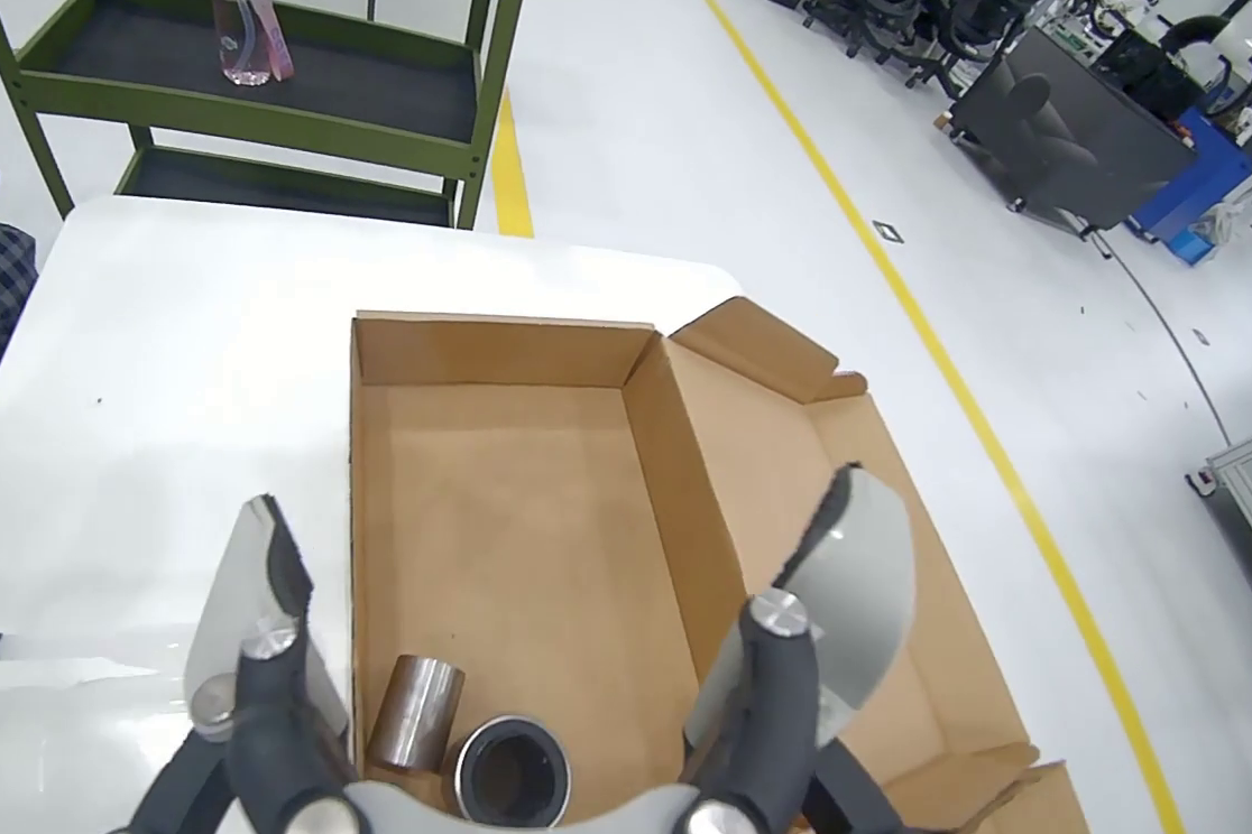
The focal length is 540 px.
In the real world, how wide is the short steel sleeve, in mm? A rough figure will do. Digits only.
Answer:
35
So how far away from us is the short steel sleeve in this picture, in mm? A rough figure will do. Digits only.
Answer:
258
